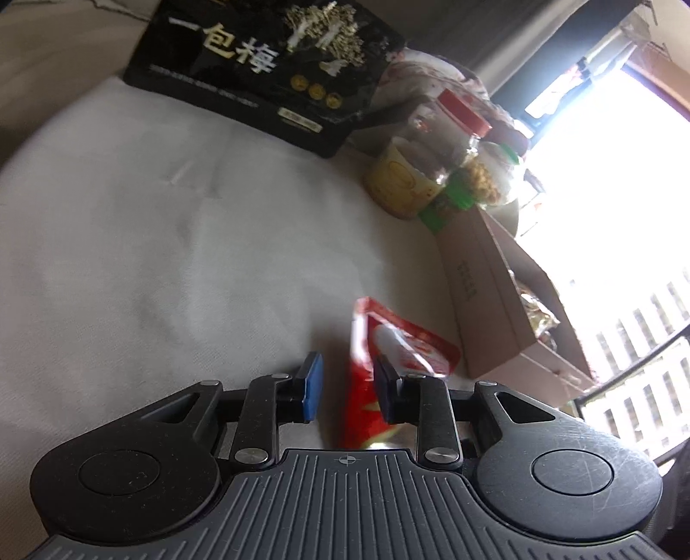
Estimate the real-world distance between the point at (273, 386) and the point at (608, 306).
about 2787 millimeters

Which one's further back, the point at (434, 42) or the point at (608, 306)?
the point at (608, 306)

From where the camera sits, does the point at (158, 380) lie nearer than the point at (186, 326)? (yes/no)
yes

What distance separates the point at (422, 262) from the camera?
about 324 millimeters

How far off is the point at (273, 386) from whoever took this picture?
about 94 millimeters

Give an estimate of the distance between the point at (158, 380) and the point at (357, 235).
about 201 millimeters

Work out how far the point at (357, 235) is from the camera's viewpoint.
about 275 millimeters

